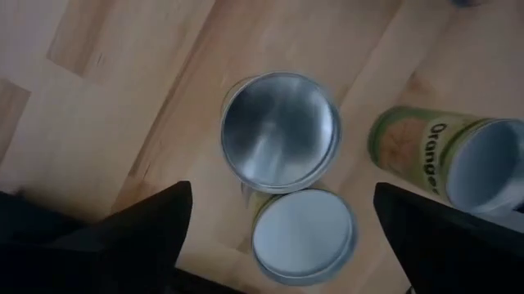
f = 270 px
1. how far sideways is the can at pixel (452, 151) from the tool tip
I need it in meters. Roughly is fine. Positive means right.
0.11
